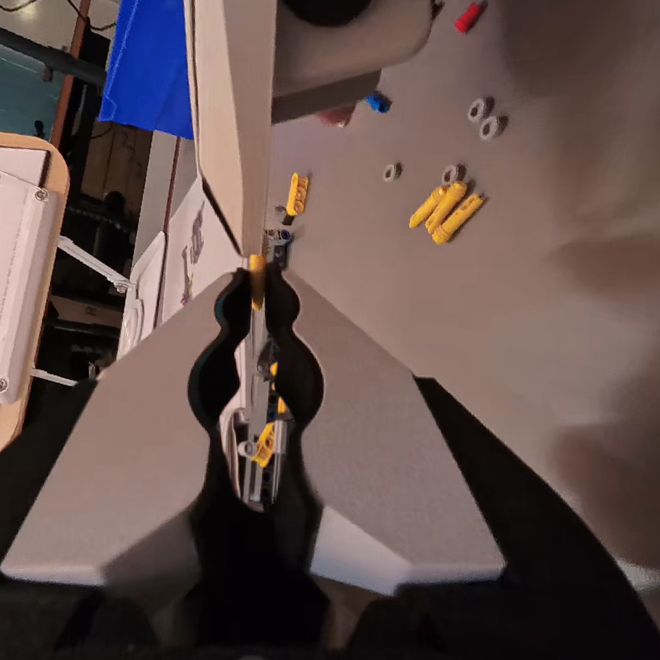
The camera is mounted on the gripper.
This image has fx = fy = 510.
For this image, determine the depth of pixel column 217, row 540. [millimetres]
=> 71 millimetres
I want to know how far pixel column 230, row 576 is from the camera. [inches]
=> 8.7 inches
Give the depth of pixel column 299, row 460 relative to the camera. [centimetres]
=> 7.9 centimetres
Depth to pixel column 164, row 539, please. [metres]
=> 0.065 metres
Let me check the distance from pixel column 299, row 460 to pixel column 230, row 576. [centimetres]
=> 17.4 centimetres
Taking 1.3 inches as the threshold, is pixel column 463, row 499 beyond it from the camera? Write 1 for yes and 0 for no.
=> 1
